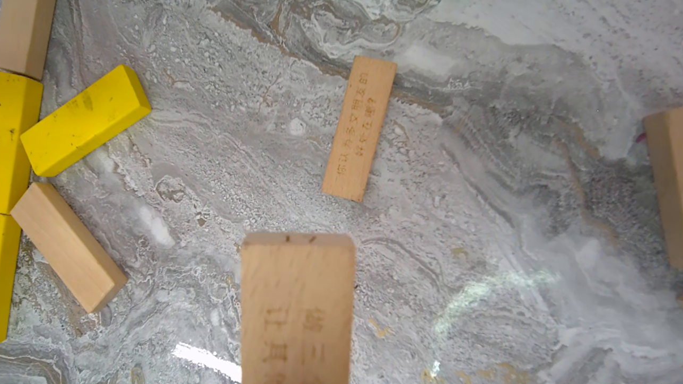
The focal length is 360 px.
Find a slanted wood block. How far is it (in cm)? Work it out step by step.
Location: (69, 245)
Opposite edges: (25, 193), (110, 299)
Apparent size = √((110 − 25)² + (299 − 193)²) = 136 px
Actual size ≈ 9.2 cm
Distance from the camera = focal length × actual size / apparent size = 360 × 9.2 / 136 = 24.4 cm
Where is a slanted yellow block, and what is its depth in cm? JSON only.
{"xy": [85, 121], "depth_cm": 23.6}
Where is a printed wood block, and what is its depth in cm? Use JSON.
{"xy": [294, 333], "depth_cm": 7.8}
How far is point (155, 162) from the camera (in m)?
0.244
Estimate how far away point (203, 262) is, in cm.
23.9
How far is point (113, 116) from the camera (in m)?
0.232
